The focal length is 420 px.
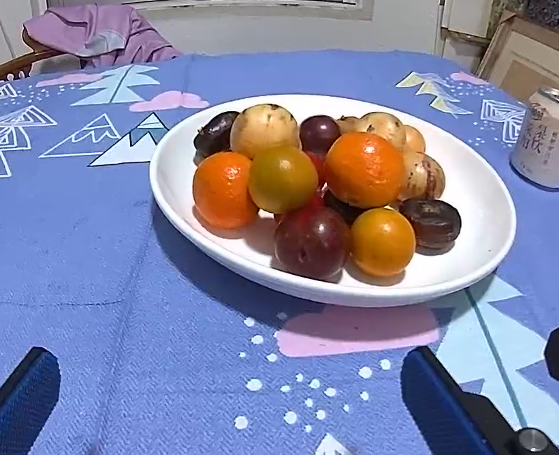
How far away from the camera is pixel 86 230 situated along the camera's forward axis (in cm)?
26.5

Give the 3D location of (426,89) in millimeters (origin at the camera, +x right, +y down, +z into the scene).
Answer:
(200, -183, 518)

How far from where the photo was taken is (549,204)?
340mm

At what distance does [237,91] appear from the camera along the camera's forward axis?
1.559ft

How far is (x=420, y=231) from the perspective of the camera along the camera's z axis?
249 millimetres

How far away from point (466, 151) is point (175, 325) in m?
0.270

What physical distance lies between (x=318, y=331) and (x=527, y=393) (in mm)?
124

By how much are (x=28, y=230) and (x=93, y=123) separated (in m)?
0.180

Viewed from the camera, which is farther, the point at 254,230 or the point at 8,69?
the point at 8,69

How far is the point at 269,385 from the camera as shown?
7.34 inches

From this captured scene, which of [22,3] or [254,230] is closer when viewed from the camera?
[254,230]

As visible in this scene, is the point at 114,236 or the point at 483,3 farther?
the point at 483,3

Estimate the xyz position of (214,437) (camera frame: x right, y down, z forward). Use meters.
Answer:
(-0.026, 0.090, 0.163)

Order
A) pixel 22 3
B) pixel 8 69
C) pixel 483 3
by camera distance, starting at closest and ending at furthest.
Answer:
pixel 8 69
pixel 22 3
pixel 483 3

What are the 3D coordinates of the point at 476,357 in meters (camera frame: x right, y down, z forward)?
(0.111, 0.070, 0.206)

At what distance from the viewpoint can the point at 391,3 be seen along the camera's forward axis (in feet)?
4.382

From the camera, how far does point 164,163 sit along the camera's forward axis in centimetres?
27.6

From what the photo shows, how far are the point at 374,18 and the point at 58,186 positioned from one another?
138.3 centimetres

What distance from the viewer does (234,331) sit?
21.0 cm

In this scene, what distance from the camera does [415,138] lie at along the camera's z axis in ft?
1.107

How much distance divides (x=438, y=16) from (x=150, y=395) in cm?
163.7

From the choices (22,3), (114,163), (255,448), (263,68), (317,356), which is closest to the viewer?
(255,448)

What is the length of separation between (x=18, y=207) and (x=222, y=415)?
23.2 cm
